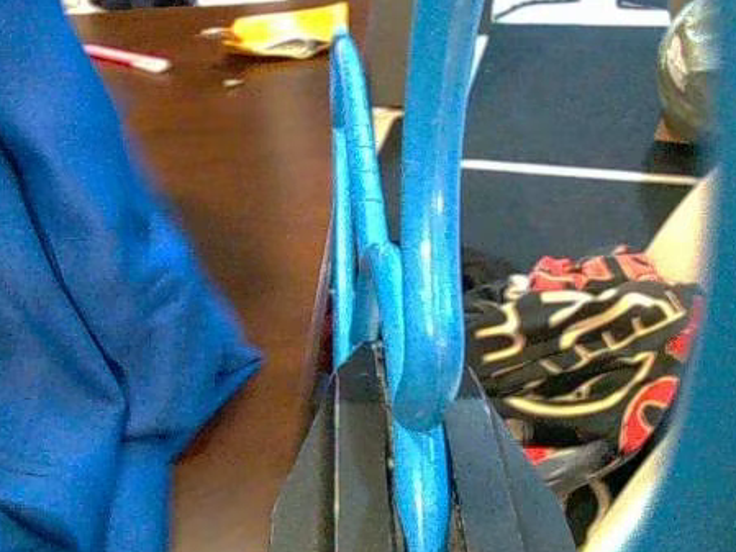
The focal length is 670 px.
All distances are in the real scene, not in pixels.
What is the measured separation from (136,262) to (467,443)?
0.211 metres

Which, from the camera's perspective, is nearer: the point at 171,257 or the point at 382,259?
the point at 382,259

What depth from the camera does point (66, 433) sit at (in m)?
0.252

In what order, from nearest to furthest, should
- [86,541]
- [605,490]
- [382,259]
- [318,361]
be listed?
[382,259] < [86,541] < [318,361] < [605,490]

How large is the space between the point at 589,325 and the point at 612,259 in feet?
0.296

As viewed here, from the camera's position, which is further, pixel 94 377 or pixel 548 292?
pixel 548 292

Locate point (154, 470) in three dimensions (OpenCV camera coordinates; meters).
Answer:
(-0.086, 0.078, 0.262)

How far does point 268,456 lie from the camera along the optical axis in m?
0.271

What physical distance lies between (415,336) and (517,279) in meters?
0.484

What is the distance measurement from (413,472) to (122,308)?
0.212 m

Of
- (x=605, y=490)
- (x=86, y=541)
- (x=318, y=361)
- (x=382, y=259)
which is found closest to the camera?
(x=382, y=259)

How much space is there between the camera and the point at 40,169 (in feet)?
0.765

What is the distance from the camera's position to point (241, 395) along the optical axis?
0.295 metres

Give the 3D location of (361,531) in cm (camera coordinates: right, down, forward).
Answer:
(-0.1, 2.6, 6.8)

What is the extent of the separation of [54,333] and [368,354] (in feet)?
0.653

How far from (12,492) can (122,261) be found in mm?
93

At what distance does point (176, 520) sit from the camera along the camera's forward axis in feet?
0.826

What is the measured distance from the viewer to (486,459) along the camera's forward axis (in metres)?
0.078

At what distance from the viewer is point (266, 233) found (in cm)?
39.9

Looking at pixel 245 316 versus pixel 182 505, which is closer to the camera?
pixel 182 505

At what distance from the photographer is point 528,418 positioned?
478 mm

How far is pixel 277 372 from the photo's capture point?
307 mm

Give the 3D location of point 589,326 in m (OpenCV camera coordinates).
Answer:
(0.162, 0.038, 0.497)
